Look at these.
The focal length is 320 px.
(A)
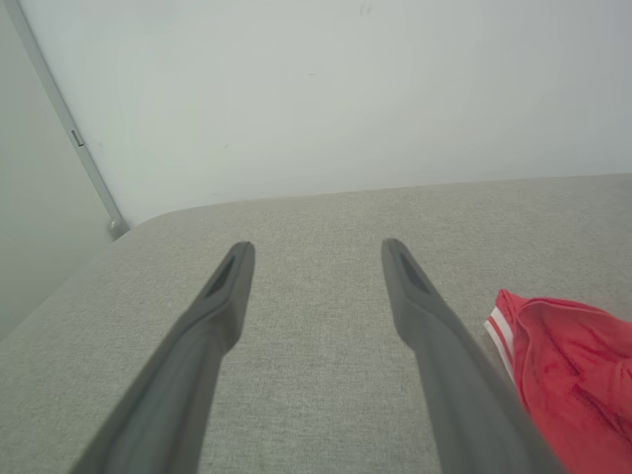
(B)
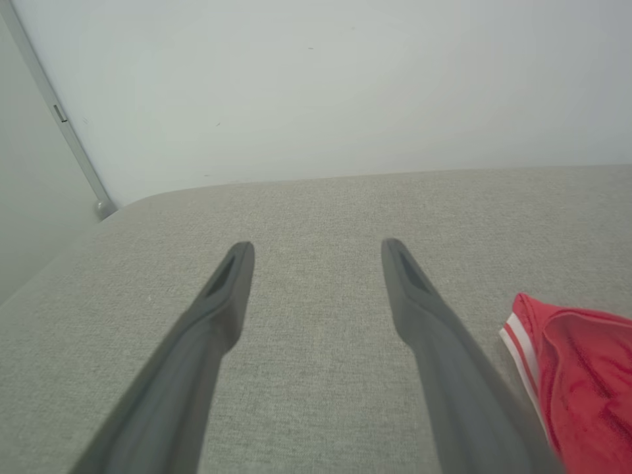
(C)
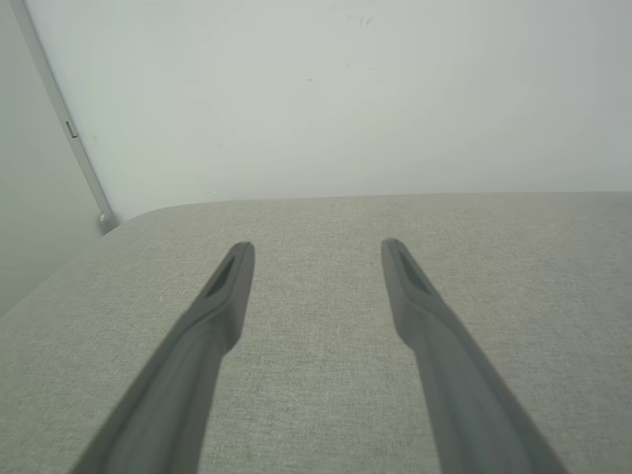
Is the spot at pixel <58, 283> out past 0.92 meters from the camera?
no
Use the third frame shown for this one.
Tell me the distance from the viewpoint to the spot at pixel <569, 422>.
Roughly 0.187 meters.
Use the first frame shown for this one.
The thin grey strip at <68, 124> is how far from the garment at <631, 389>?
I'd say 0.991 meters.
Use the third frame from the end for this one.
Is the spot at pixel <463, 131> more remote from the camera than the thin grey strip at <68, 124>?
no
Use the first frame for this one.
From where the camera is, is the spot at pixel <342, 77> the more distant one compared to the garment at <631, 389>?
yes
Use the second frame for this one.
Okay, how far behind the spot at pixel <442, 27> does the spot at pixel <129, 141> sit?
The spot at pixel <129, 141> is farther by 0.235 meters.
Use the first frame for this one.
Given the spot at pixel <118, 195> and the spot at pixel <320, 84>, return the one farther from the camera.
The spot at pixel <118, 195> lies farther out.
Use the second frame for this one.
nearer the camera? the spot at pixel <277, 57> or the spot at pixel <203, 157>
The spot at pixel <277, 57> is closer.
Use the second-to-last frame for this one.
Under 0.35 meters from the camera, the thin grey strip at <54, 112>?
no
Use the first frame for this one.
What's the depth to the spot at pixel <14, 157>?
Looks like 0.631 meters.
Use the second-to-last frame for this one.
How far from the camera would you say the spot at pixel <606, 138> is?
0.551 meters, roughly.
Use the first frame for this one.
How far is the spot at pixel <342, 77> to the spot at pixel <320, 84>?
Estimated: 0.046 meters.
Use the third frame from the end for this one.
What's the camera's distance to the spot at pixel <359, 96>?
0.613 meters, roughly.
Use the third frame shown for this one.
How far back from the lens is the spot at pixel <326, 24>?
The depth is 0.565 meters.
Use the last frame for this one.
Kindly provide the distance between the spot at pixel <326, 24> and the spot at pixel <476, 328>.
My estimate is 0.569 meters.
